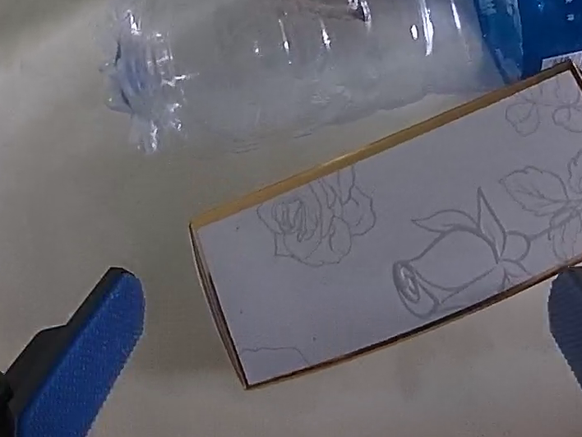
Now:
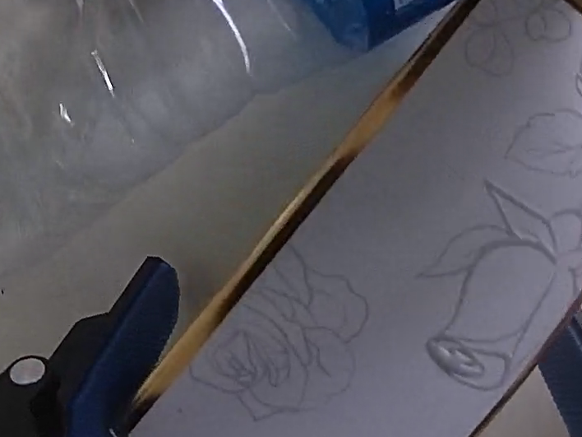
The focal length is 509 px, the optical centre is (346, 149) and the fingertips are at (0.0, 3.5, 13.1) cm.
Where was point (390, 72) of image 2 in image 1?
[459, 102]
